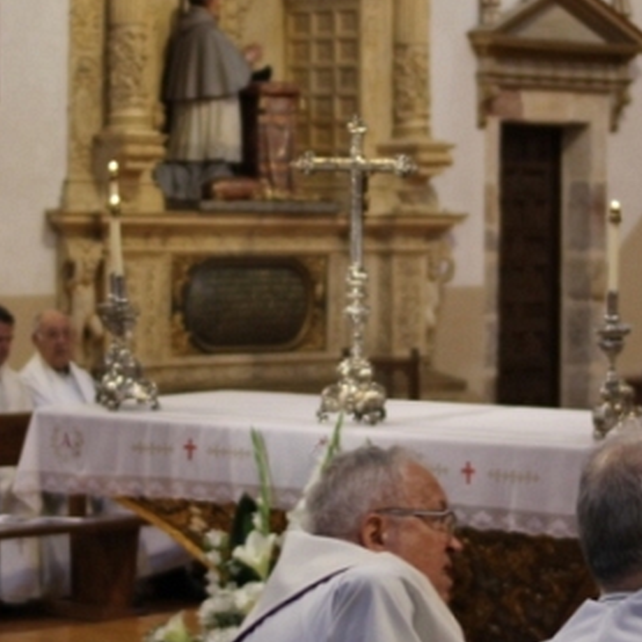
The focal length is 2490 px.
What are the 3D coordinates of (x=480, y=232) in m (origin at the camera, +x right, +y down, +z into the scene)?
(1.06, -0.59, 16.56)

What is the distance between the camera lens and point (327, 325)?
15.6 meters

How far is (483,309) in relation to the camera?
16586 millimetres

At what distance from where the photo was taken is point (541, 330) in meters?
17.3

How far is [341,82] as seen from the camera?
15926 millimetres

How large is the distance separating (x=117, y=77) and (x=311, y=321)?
7.10 feet

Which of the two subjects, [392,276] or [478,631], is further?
[392,276]

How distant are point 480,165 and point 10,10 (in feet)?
12.9

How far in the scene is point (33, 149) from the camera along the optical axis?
14047 mm

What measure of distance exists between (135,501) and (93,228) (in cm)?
608

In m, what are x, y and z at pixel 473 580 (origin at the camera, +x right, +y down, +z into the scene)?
(0.47, 0.80, 7.64)

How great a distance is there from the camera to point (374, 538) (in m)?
3.79

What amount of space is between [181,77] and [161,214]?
1.01 meters

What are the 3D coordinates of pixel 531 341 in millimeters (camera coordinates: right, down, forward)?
(1460, 144, 17227)

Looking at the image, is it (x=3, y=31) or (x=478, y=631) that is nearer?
(x=478, y=631)

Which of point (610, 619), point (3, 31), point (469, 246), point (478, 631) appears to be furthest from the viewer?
point (469, 246)

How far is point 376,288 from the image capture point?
15.8m

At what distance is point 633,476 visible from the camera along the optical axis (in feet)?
10.9

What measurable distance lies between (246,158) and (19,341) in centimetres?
230

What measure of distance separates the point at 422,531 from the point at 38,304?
10.4m

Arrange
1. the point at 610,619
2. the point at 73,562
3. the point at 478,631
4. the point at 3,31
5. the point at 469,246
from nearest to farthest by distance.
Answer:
1. the point at 610,619
2. the point at 478,631
3. the point at 73,562
4. the point at 3,31
5. the point at 469,246

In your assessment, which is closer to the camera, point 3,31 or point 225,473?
point 225,473

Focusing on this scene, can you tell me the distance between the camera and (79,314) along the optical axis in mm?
14024
